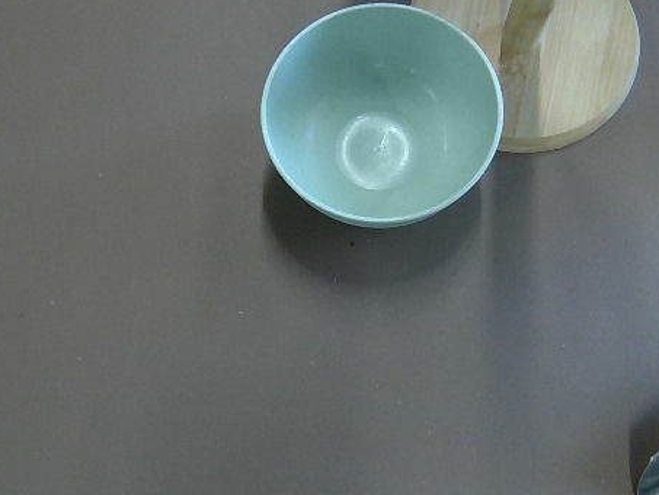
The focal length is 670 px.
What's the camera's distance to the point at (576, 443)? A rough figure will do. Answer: 38 cm
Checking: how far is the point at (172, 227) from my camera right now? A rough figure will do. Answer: 43 cm
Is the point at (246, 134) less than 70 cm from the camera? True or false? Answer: true
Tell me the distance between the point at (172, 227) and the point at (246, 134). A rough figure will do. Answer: 8 cm
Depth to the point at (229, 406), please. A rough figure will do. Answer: 39 cm
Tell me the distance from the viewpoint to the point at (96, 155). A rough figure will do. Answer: 44 cm
